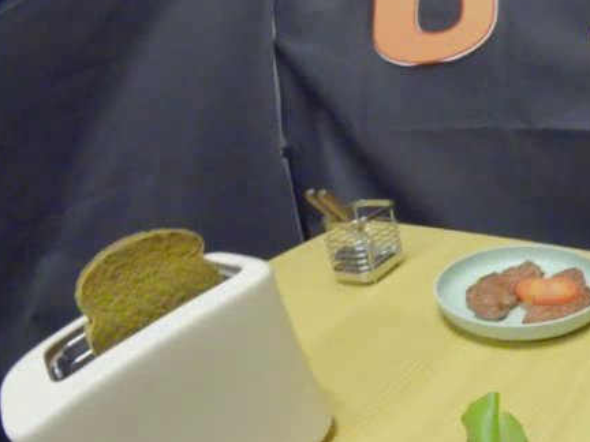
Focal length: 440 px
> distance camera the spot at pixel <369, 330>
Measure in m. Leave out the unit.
0.47
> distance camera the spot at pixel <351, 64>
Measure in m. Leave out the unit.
0.89
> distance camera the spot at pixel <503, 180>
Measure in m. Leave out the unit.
0.71
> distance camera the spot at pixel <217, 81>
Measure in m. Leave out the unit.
0.98
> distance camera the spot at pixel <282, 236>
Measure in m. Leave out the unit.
1.10
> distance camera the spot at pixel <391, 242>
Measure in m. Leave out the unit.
0.60
